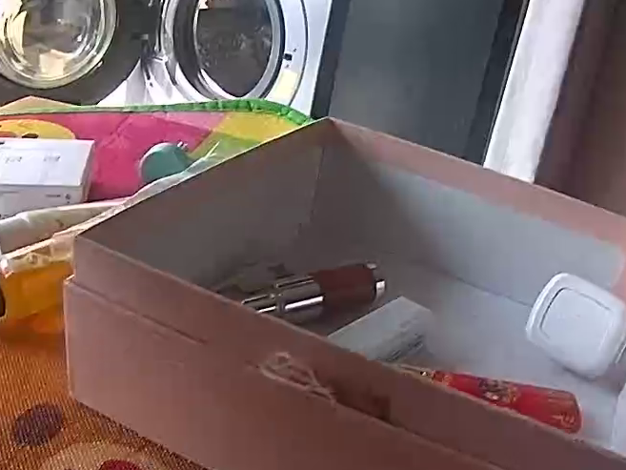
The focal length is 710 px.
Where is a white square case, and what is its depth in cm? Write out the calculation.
Pixel: (582, 323)
Edge pixels: (561, 365), (602, 288)
Apparent size = sqrt((602 - 561)^2 + (365 - 288)^2) = 87 px
True size ≈ 4.0 cm
Distance from the camera = focal length * true size / apparent size = 710 * 4.0 / 87 = 32.6 cm
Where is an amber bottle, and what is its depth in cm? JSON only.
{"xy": [15, 295], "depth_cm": 26.5}
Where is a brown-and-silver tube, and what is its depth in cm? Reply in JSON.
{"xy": [311, 290], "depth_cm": 31.9}
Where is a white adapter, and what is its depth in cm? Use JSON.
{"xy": [392, 333], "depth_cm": 29.6}
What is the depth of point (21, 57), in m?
1.450
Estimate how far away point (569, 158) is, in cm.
135.8
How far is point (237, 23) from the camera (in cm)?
151.7
